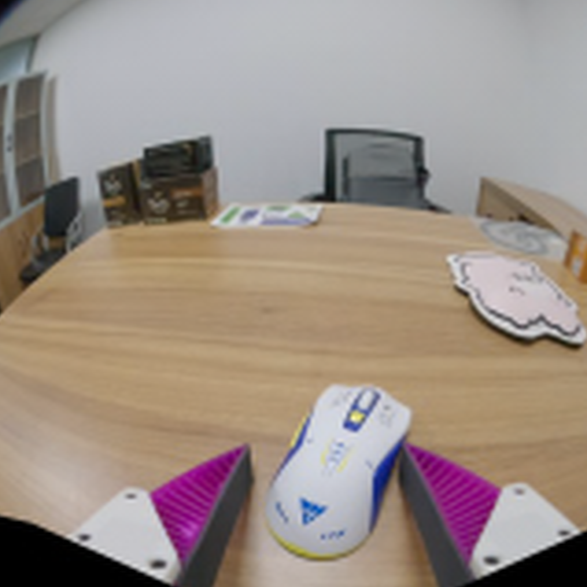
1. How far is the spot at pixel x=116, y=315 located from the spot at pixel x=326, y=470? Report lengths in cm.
27.8
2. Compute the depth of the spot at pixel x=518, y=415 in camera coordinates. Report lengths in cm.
17.8
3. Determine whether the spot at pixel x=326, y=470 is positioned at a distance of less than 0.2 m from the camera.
Yes
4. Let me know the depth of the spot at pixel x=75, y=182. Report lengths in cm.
173.6
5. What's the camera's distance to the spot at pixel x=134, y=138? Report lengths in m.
1.636
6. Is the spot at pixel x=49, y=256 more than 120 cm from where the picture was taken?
Yes
